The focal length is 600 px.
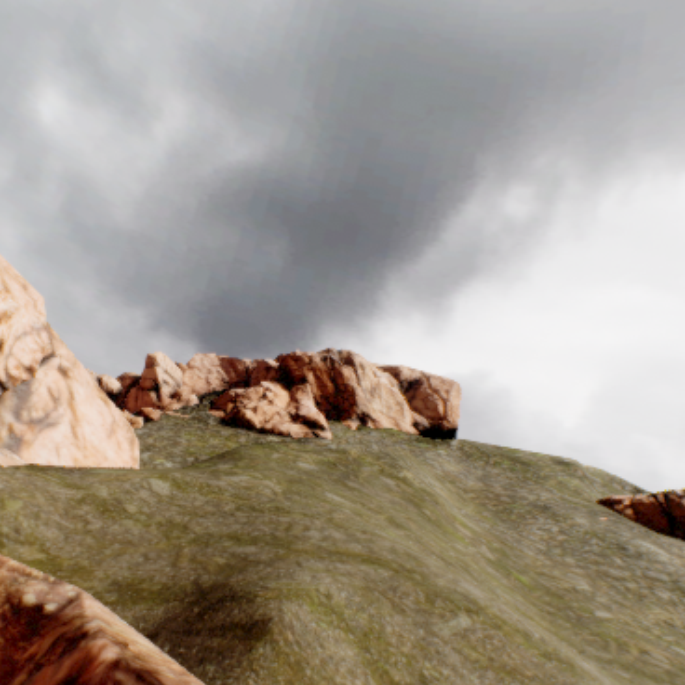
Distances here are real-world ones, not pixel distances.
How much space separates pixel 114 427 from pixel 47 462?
5976mm

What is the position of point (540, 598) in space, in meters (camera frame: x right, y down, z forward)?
(7.69, 10.24, 23.93)

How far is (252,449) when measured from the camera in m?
30.3

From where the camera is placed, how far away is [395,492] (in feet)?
95.8

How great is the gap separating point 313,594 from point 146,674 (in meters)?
4.84

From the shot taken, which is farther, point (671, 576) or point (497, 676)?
point (671, 576)

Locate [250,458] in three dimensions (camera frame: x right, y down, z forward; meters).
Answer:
(-4.33, 5.48, 26.90)

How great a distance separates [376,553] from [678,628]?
1901 centimetres

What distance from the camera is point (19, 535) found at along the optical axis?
38.0 ft

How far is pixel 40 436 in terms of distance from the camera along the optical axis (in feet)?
63.8

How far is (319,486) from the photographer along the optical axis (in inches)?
912

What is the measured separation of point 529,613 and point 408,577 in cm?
1029

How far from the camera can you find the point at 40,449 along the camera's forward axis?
19236mm

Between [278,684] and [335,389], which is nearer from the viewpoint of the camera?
[278,684]

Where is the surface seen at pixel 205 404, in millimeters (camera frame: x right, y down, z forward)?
(-17138, 7930, 71880)

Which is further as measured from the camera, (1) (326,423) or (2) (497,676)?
(1) (326,423)

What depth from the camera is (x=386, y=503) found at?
85.2 feet

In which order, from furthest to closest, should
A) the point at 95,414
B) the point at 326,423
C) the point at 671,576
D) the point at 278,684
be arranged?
the point at 326,423, the point at 671,576, the point at 95,414, the point at 278,684

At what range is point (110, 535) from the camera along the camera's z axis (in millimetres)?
12946

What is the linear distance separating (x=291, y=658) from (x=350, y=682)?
893 mm

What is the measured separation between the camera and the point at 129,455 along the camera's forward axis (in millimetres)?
26194

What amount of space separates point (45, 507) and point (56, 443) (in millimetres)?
7814

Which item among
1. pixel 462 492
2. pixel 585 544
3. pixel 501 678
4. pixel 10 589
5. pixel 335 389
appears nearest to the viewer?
pixel 10 589
